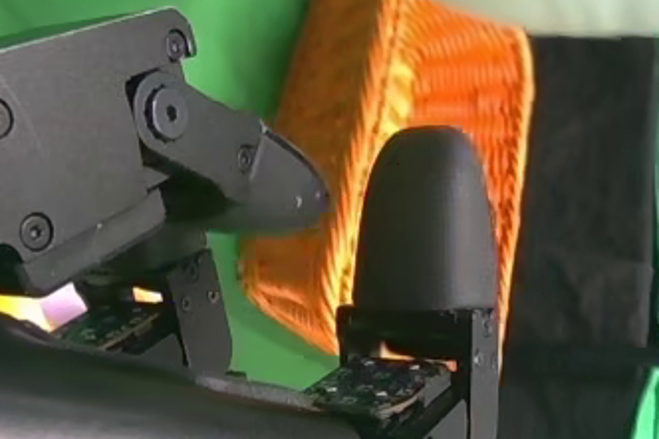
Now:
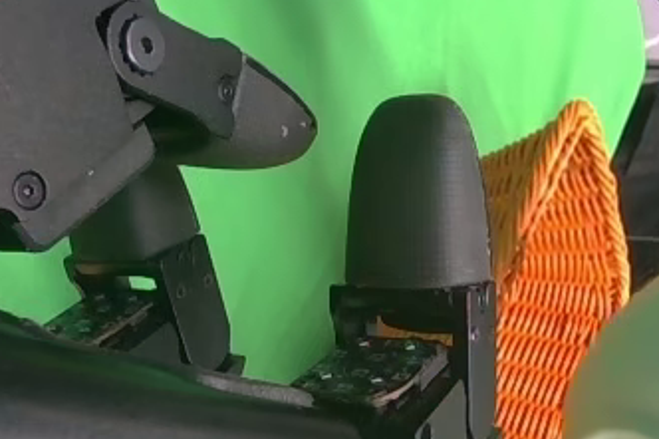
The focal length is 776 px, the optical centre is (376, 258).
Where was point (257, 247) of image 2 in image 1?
hidden
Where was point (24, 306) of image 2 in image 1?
out of view
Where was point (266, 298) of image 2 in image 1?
hidden
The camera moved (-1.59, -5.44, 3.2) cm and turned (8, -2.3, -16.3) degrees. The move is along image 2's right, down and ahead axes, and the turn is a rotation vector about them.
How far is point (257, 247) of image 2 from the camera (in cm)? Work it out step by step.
In image 1: hidden, so can't triangulate
Depth ≈ 33.6 cm
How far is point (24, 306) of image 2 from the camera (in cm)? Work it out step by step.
In image 1: out of view, so can't triangulate
Depth ≈ 25.1 cm
